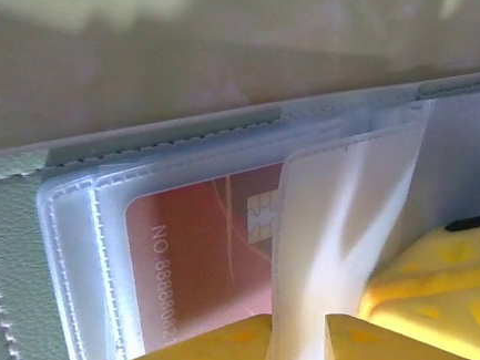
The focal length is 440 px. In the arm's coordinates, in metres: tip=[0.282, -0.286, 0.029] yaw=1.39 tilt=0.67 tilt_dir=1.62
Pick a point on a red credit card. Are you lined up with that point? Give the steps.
Red credit card: pixel (198, 236)
Going straight down, the gripper lands at: (291, 300)
Error right in the image ~ -0.019 m
Error up in the image ~ 0.022 m
Image right, in the arm's axes = (cos(yaw), sin(yaw)) = (cos(1.39), sin(1.39)) = (0.180, 0.984)
Image up, in the arm's axes = (-sin(yaw), cos(yaw)) = (-0.984, 0.180)
Move = error right * image right + error up * image up = -0.019 * (0.180, 0.984) + 0.022 * (-0.984, 0.180) = (-0.025, -0.015) m
Target = tip + move = (0.282, -0.286) + (-0.025, -0.015) = (0.257, -0.301) m
Distance to move = sqrt((-0.025)**2 + (-0.015)**2) = 0.029 m
Lined up (within 0.02 m)? 0.029 >= 0.02, so no
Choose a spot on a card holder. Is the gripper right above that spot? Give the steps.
Card holder: pixel (475, 114)
Going straight down, the gripper lands at: (291, 300)
Error right in the image ~ 0.067 m
Error up in the image ~ 0.033 m
Image right, in the arm's axes = (cos(yaw), sin(yaw)) = (cos(1.39), sin(1.39)) = (0.180, 0.984)
Image up, in the arm's axes = (-sin(yaw), cos(yaw)) = (-0.984, 0.180)
Move = error right * image right + error up * image up = 0.067 * (0.180, 0.984) + 0.033 * (-0.984, 0.180) = (-0.020, 0.072) m
Target = tip + move = (0.282, -0.286) + (-0.020, 0.072) = (0.262, -0.214) m
Distance to move = sqrt((-0.020)**2 + 0.072**2) = 0.075 m
Lined up (within 0.02 m)? 0.075 >= 0.02, so no
